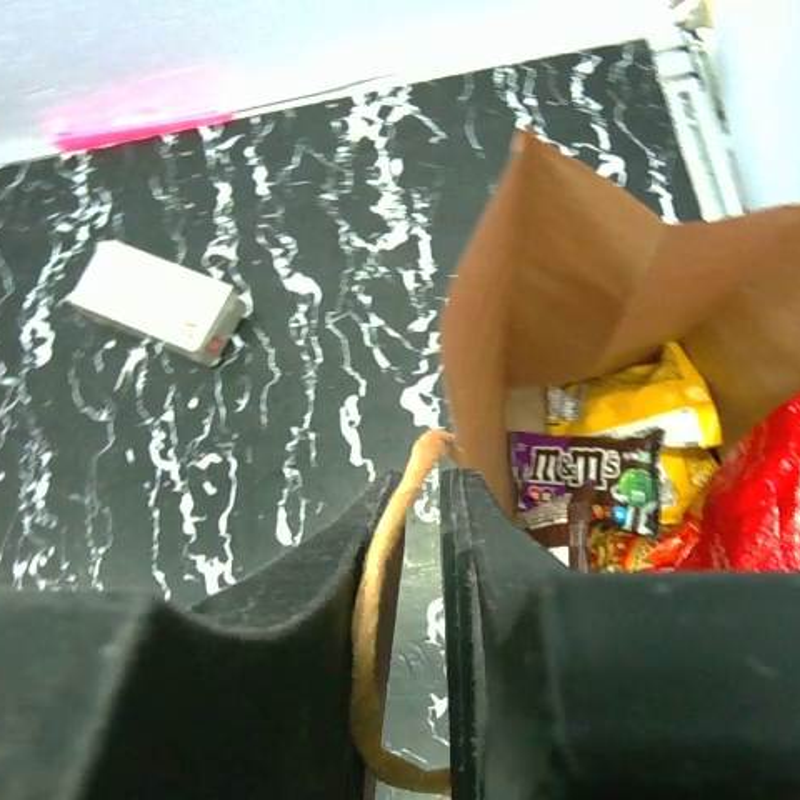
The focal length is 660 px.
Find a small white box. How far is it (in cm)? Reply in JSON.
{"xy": [134, 290], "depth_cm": 48.1}
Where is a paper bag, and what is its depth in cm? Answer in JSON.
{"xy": [575, 282], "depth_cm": 28.0}
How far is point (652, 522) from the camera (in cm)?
35.5
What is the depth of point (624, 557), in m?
0.35
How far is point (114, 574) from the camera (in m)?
0.46
